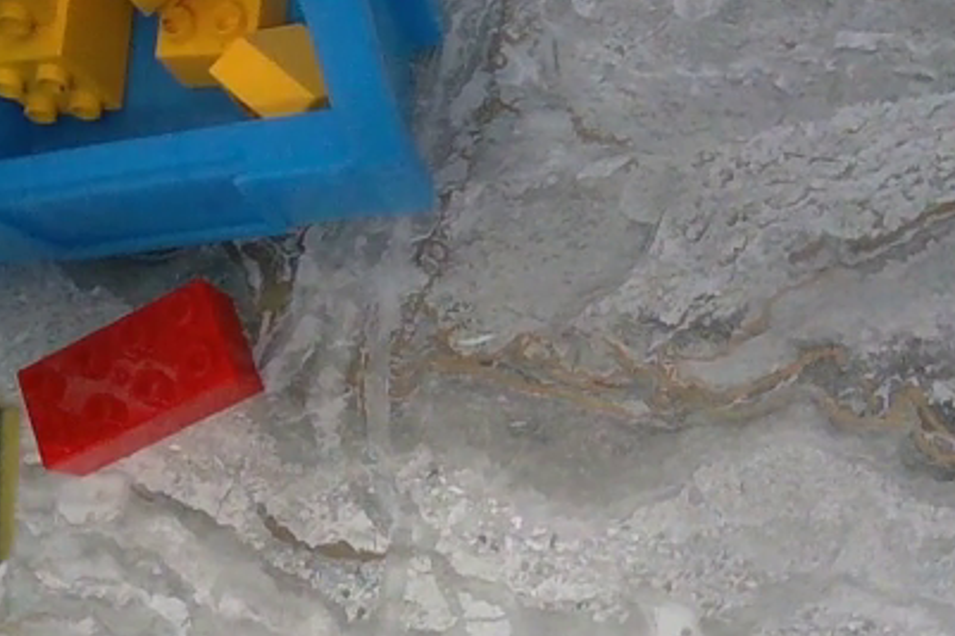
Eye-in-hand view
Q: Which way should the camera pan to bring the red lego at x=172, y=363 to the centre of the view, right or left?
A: Left
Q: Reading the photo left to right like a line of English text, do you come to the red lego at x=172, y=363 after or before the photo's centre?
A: Before
